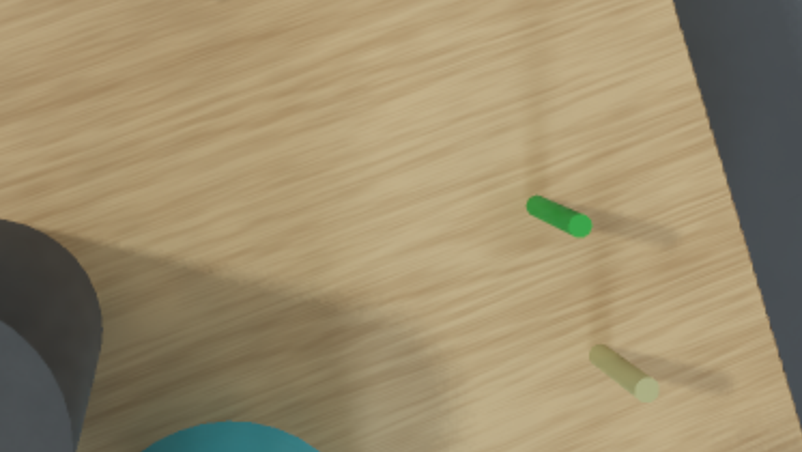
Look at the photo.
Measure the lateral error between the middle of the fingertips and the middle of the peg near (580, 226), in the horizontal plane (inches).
2.0
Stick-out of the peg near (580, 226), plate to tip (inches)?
1.1
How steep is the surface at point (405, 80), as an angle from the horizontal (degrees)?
0
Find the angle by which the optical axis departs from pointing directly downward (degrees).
13
